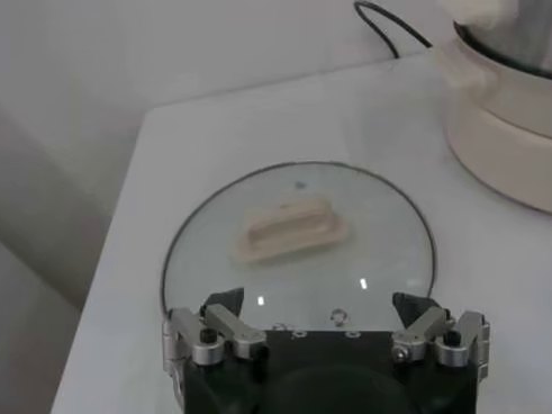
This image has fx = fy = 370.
Work out how far the surface at (125, 45) is from the camera's viewpoint. Measure in inches. Answer in a sentence.
Answer: Its depth is about 23.0 inches.
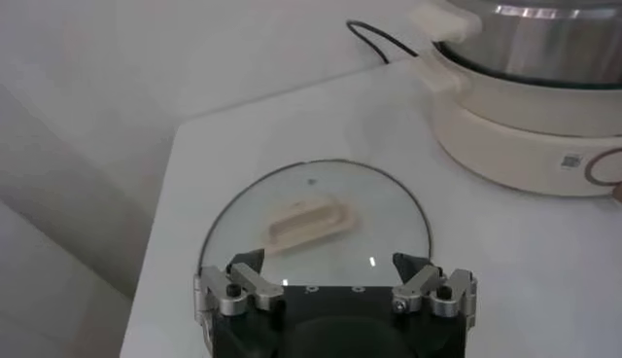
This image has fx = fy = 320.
Work out how far the surface at (206, 89) is from the camera's viewpoint. Measure in inches. Answer in a sentence.
Answer: Its depth is about 24.5 inches.
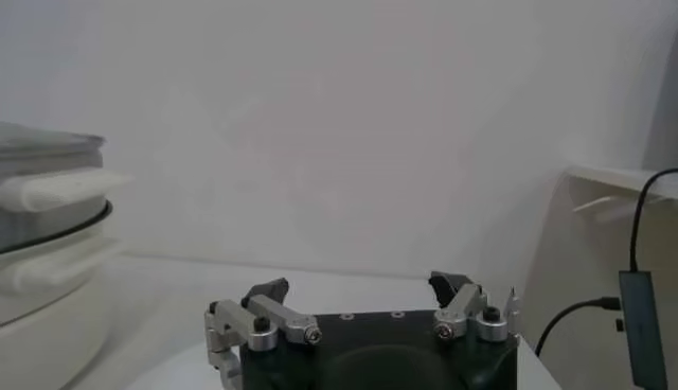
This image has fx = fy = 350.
Work out how far the surface at (577, 178) is from the camera's viewpoint. Measure in inches. Answer in a sentence.
Answer: Its depth is about 20.9 inches.
